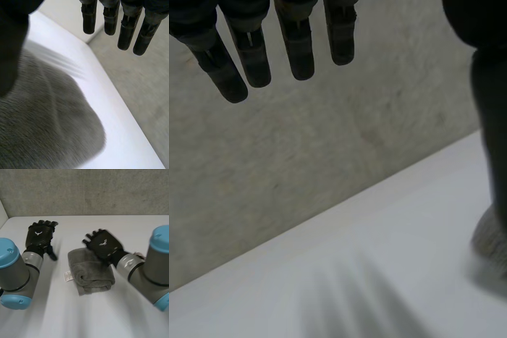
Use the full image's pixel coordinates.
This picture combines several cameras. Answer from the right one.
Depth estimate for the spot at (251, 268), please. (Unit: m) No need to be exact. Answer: Approximately 0.52 m.
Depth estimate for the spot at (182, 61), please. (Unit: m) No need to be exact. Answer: Approximately 0.57 m.
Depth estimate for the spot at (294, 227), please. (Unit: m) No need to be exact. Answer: Approximately 0.63 m.
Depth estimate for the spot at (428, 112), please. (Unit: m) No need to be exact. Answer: Approximately 0.68 m.
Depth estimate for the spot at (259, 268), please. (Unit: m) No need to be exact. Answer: Approximately 0.50 m.
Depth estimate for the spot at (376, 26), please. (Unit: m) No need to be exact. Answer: Approximately 0.63 m.
